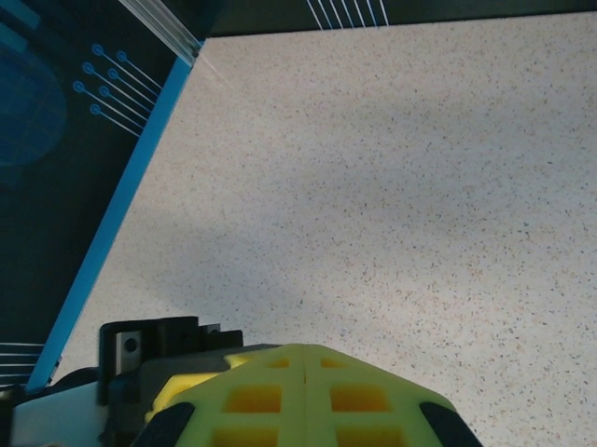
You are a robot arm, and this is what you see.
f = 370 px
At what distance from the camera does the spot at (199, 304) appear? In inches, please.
20.3
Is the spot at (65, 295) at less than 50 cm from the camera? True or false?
False.
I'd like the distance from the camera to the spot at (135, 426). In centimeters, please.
13.3
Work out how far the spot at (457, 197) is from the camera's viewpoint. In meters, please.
0.400
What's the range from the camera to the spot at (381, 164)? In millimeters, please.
455
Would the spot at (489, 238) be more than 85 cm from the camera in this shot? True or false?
False.
